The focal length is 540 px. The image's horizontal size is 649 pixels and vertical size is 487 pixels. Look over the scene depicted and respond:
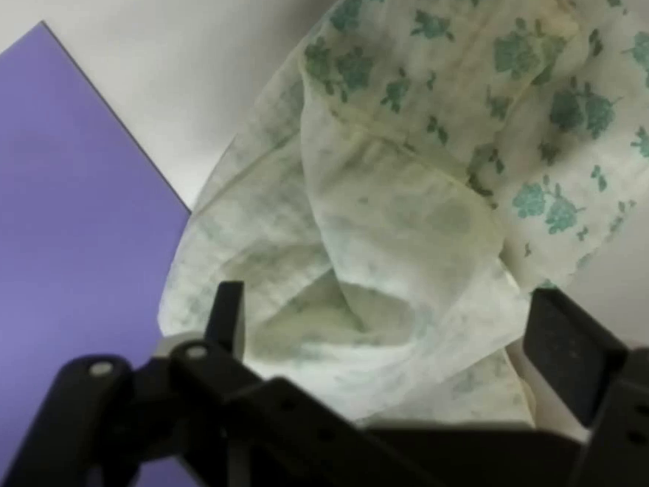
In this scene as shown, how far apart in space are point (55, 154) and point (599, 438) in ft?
0.674

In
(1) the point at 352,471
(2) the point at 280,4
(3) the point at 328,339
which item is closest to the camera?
(1) the point at 352,471

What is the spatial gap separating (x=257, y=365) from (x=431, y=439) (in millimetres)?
95

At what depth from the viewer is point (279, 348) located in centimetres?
18.1

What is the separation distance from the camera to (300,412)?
0.296 ft

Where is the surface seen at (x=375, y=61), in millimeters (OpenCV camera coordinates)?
(17, -63, 189)

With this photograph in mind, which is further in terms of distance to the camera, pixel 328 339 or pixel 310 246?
pixel 310 246

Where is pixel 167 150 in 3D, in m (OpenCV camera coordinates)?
(-0.063, -0.037, 0.213)

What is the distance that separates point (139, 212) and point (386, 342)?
0.118 meters

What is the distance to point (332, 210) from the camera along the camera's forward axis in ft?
0.600

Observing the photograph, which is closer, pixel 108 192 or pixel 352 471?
pixel 352 471

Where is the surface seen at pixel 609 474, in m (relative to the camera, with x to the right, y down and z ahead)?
(0.039, 0.032, 0.078)

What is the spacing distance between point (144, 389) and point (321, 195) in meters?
0.095

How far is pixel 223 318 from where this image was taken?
0.132 meters

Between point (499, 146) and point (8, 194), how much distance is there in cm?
19.9

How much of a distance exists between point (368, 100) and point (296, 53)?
0.112 ft

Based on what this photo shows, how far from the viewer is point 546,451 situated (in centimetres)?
9.4

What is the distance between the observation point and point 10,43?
0.195 m

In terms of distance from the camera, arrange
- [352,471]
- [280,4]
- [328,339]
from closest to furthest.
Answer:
[352,471]
[328,339]
[280,4]

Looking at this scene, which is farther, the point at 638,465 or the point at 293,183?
the point at 293,183

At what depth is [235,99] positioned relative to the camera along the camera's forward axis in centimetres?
20.8

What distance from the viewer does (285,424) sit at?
0.087 m

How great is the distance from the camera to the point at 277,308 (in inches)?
7.58
